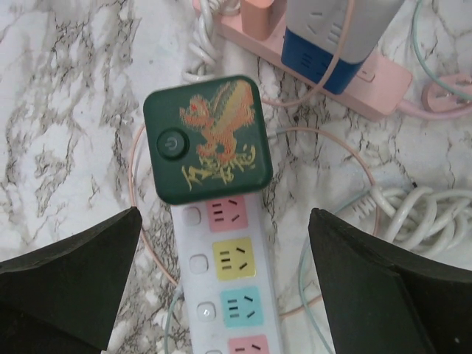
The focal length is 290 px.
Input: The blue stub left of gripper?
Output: no
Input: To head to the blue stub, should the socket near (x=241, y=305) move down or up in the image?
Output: up
